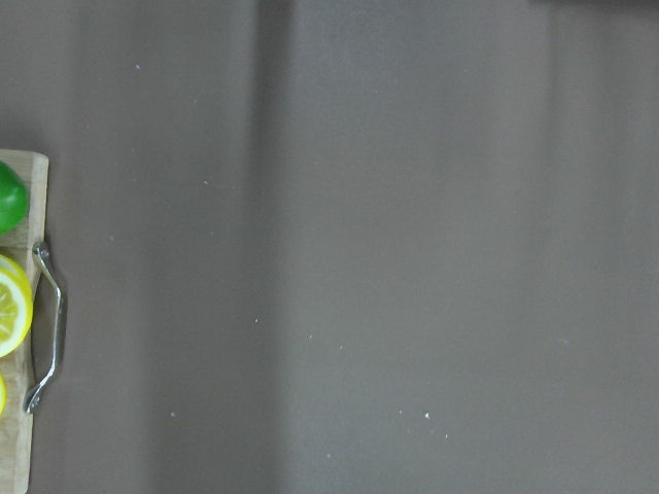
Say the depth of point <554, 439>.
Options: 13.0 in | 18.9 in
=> 13.0 in
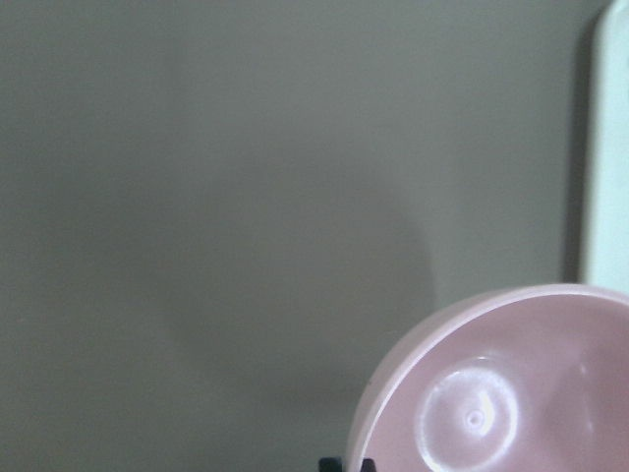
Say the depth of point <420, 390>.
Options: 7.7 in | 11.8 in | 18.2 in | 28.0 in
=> 7.7 in
